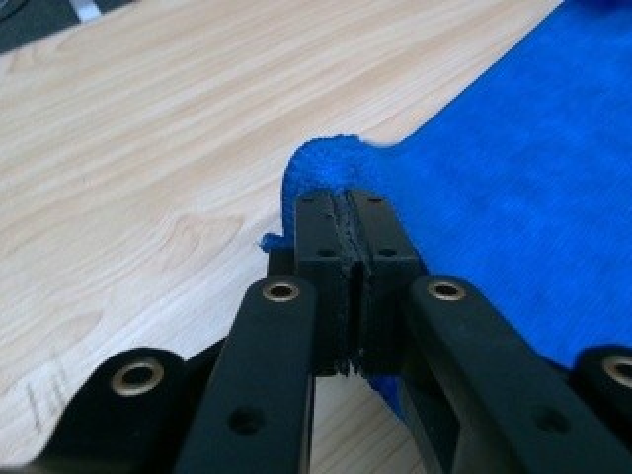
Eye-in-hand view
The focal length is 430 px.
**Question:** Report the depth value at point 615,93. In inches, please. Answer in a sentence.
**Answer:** Looking through the camera, point 615,93 is about 8.5 in away.

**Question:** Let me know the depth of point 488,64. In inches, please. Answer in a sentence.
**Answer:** Point 488,64 has a depth from the camera of 9.1 in.

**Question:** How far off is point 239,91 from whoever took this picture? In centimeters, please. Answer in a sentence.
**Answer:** Point 239,91 lies at roughly 22.4 cm from the camera.

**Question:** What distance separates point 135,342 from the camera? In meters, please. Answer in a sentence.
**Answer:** Seen from the camera, point 135,342 lies at a depth of 0.157 m.

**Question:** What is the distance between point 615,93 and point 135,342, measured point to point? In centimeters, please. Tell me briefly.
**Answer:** Straight-line distance, point 615,93 to point 135,342: 25.0 cm.

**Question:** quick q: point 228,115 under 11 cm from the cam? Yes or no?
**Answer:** no

